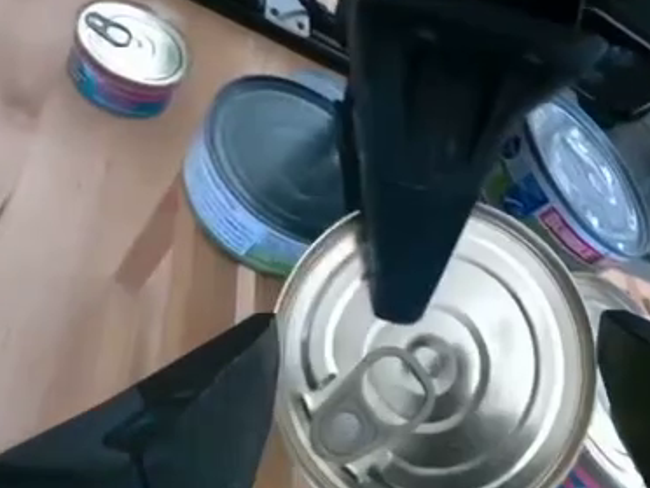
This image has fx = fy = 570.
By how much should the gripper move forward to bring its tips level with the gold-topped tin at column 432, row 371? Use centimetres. 2.8
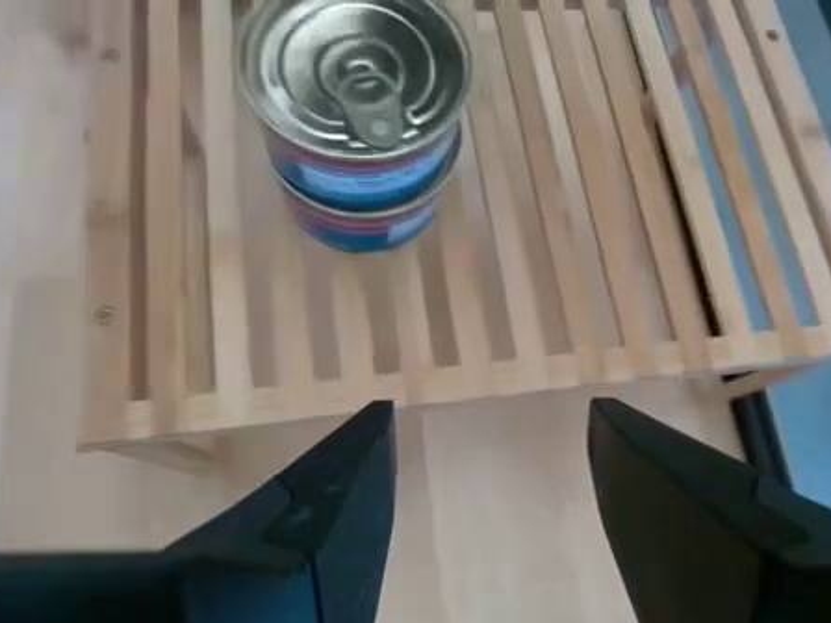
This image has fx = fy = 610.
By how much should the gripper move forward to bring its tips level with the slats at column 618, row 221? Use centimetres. 22.0
